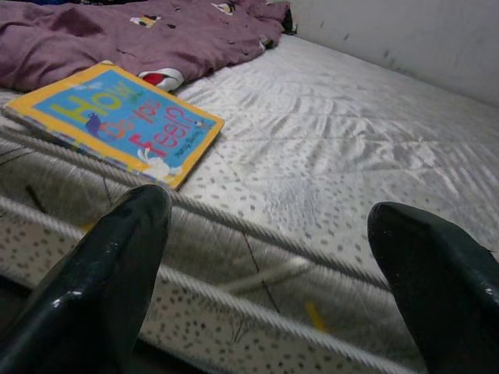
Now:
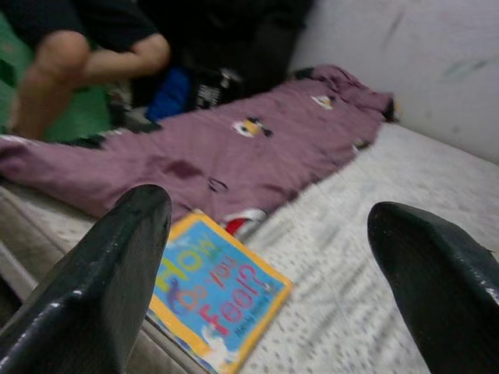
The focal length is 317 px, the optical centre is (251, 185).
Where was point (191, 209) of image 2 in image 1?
[98, 62]
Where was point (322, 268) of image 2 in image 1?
[249, 119]
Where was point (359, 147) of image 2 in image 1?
[264, 45]
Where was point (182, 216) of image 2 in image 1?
[89, 66]
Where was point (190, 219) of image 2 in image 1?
[99, 67]
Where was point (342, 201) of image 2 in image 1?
[257, 79]
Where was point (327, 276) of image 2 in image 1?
[256, 124]
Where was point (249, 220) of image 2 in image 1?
[168, 77]
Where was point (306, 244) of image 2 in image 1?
[230, 104]
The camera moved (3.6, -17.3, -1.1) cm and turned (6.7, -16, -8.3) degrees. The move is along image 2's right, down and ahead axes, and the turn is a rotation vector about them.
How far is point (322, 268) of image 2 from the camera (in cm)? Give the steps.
Same point in image 1: (249, 119)
Lens distortion: small
Corrected for the turn = (249, 119) rotated by (-6.7, 16, 8.3) degrees = (346, 162)
Parallax in y = 162 − 268 = -106 px
Pixels from centre = 162 − 185 = -23 px
Depth = (focal length × move down − pixels from centre × move ahead) / parallax = (317 × (-17.3) − (-23) × (-1.1)) / (-106) = (-5484.1 − 25.3) / (-106) = -5509.4 / (-106) = 52.0 cm
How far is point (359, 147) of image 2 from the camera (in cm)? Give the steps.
Same point in image 1: (264, 45)
Lens distortion: small
Corrected for the turn = (264, 45) rotated by (-6.7, 16, 8.3) degrees = (372, 90)
Parallax in y = 90 − 147 = -57 px
Pixels from centre = 90 − 185 = -95 px
Depth = (focal length × move down − pixels from centre × move ahead) / parallax = (317 × (-17.3) − (-95) × (-1.1)) / (-57) = (-5484.1 − 104.5) / (-57) = -5588.6 / (-57) = 98.0 cm
